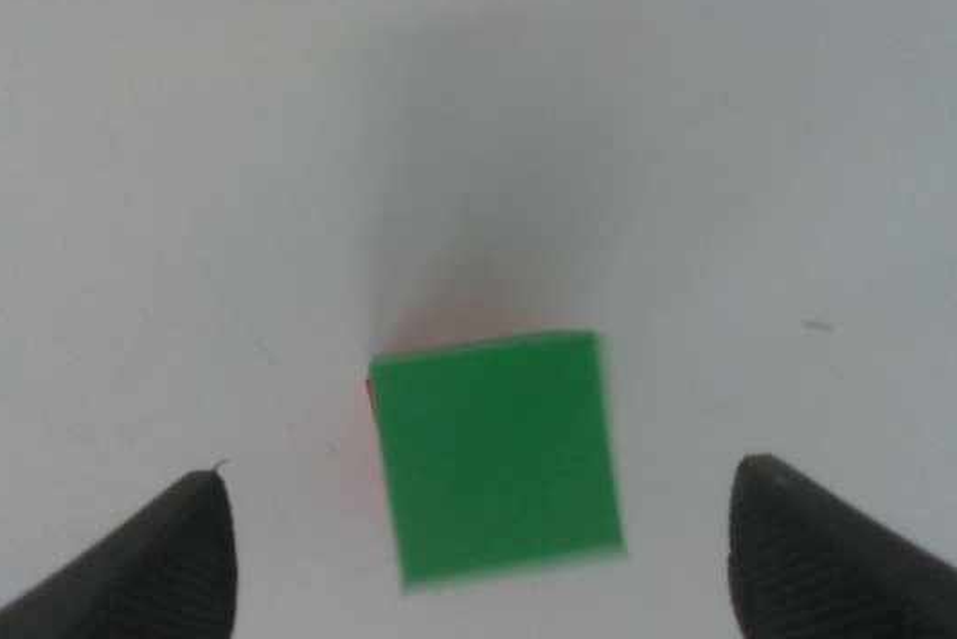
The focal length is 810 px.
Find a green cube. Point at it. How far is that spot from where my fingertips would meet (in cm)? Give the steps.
Where the fingertips would meet: pixel (489, 514), depth ≈ 11.9 cm
Green cube: pixel (488, 405), depth ≈ 16.8 cm
Ahead = object depth - fingertip depth = 16.8 - 11.9 = 4.9 cm
Right of the fingertips ≈ 0.1 cm
Down from the fingertips ≈ -1.1 cm
Distance = √(ahead² + right² + down²) = √(4.9² + 0.1² + (-1.1)²) = 5.0 cm
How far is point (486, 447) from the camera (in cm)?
16.9
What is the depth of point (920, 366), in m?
0.282
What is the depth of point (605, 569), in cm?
27.5
